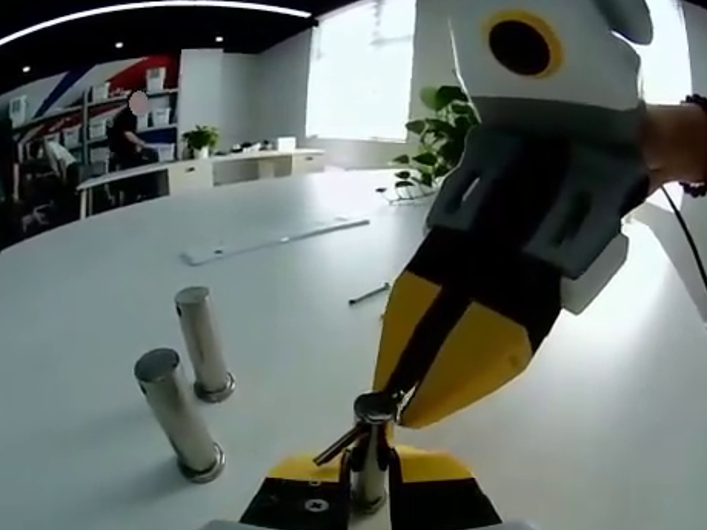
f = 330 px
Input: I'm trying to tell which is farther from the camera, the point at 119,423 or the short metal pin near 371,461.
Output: point at 119,423
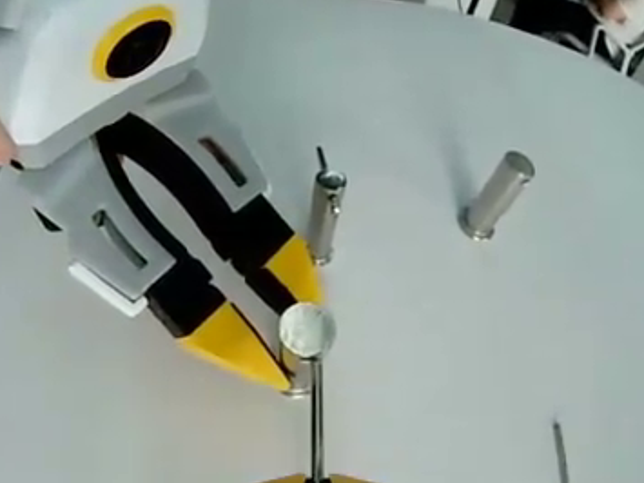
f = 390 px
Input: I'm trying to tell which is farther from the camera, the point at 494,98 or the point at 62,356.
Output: point at 494,98
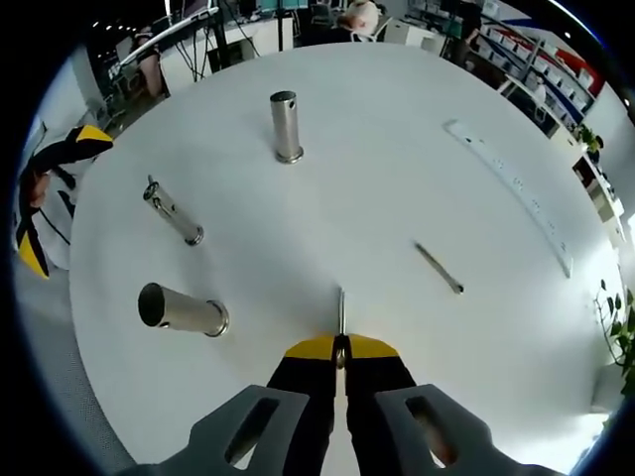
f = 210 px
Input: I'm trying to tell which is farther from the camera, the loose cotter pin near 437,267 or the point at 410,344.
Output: loose cotter pin near 437,267
